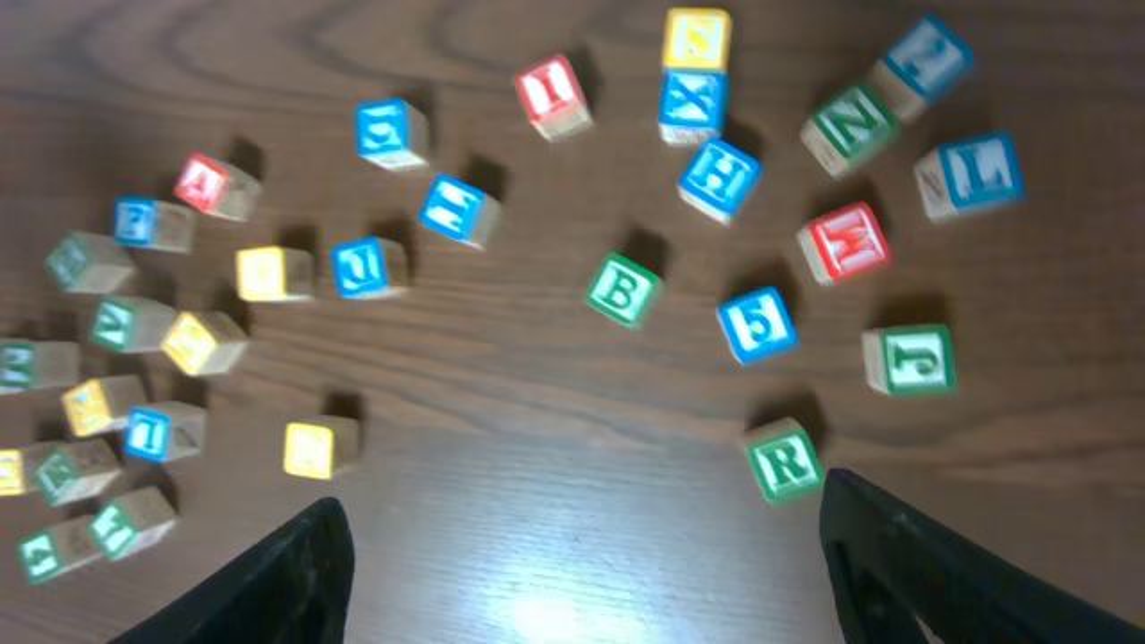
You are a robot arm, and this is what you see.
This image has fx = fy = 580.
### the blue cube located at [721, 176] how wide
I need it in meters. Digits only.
0.033

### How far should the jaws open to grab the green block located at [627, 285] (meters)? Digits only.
0.033

